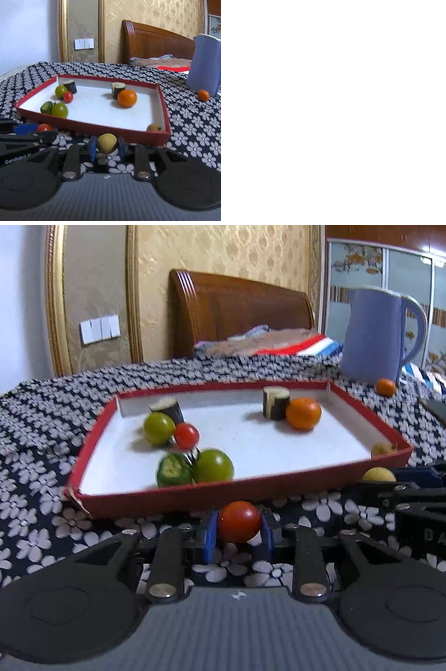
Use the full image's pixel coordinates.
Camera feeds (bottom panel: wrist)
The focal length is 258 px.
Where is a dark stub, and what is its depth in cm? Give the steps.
Position in the image: (276, 402)
Edge pixels: (276, 386), (276, 420)
Span in the image = 420 - 386 = 34 px
Real span: about 4.4 cm
Depth = focal length * real span / span in the image = 258 * 4.4 / 34 = 33.4 cm
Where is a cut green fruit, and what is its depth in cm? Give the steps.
Position in the image: (173, 469)
Edge pixels: (156, 471), (192, 467)
Span in the image = sqrt((192 - 156)^2 + (471 - 467)^2) = 36 px
Real span: about 2.9 cm
Depth = focal length * real span / span in the image = 258 * 2.9 / 36 = 20.8 cm
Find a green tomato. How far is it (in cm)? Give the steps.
Position in the image: (158, 428)
Edge pixels: (148, 442), (167, 415)
Span in the image = sqrt((167 - 148)^2 + (442 - 415)^2) = 33 px
Real span: about 3.5 cm
Depth = focal length * real span / span in the image = 258 * 3.5 / 33 = 27.4 cm
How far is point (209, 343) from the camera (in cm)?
117.8
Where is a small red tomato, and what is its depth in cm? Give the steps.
Position in the image: (186, 436)
Edge pixels: (186, 423), (186, 451)
Span in the image = 451 - 423 = 28 px
Real span: about 2.9 cm
Depth = focal length * real span / span in the image = 258 * 2.9 / 28 = 26.7 cm
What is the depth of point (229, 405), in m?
0.353
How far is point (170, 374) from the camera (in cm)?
49.9
